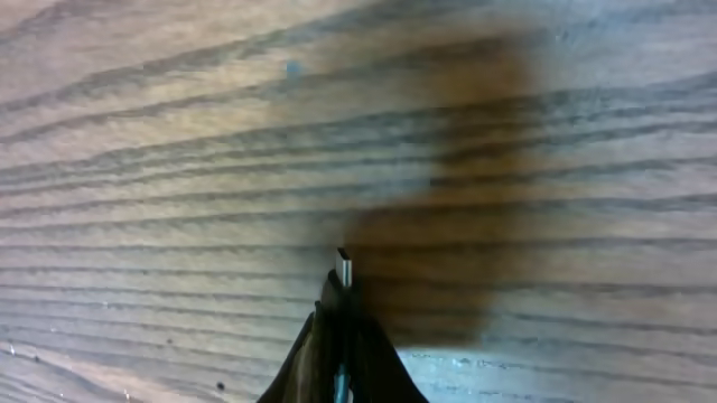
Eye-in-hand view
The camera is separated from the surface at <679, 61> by 6.6 centimetres.
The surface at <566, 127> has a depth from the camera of 7.3 centimetres.
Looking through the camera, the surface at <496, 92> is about 7.5 centimetres away.
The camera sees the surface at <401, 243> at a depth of 8.9 centimetres.
